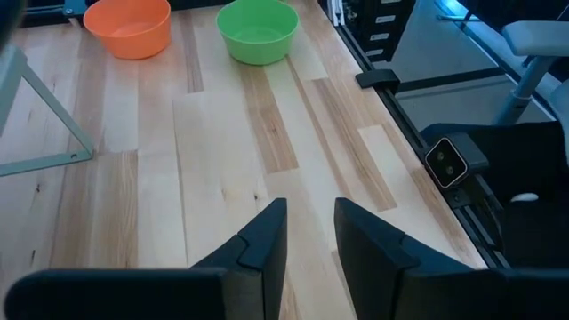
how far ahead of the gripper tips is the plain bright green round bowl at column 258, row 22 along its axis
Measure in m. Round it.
0.42
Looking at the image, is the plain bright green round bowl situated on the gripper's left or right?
left
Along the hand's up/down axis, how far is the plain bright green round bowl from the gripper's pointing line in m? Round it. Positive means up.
+0.11
